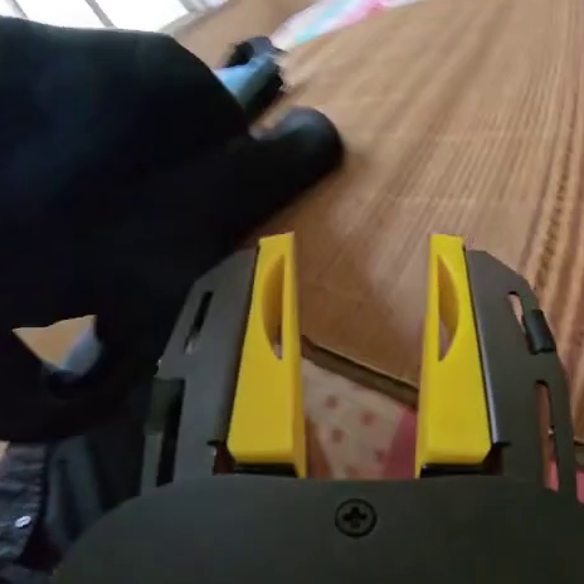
Camera distance of the point at x=460, y=180? Report lengths in centimetres. Just the number. Answer: 26.0
How far from the camera would you say the point at x=326, y=385 is? Report lengths in centimetres. Just the number. Answer: 23.3
need distance the point at x=502, y=500 to the point at x=460, y=180
Report lengths in centimetres. Just the number. Answer: 27.2
quick q: the point at x=563, y=344 under 30 cm from the cam? Answer: yes
